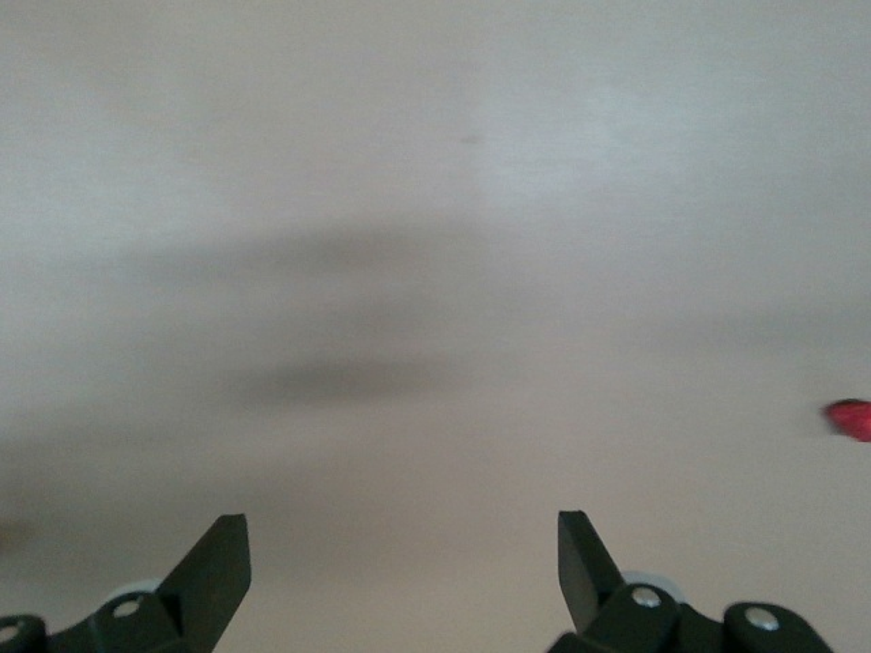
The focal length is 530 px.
Question: find the forward offset of the small red strawberry located at 851,414 from the fingertips along the gripper's axis
In meters, please.
Answer: roughly 0.225 m

Question: Figure out whether the small red strawberry located at 851,414 lies left or right of the hand.
Answer: right

